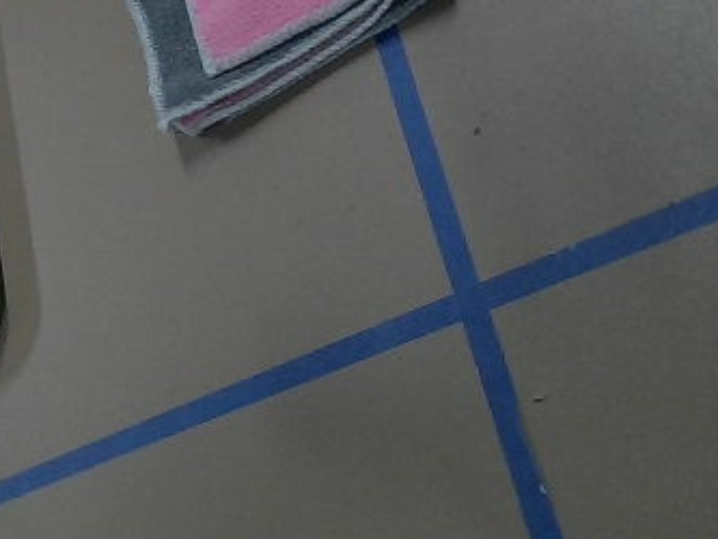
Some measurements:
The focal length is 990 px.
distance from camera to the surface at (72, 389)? 42.1 centimetres
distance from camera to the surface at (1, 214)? 46.7 centimetres
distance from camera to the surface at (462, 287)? 34.3 centimetres
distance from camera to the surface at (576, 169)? 33.3 centimetres
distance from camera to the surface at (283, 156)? 39.1 centimetres
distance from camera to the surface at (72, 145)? 45.3 centimetres
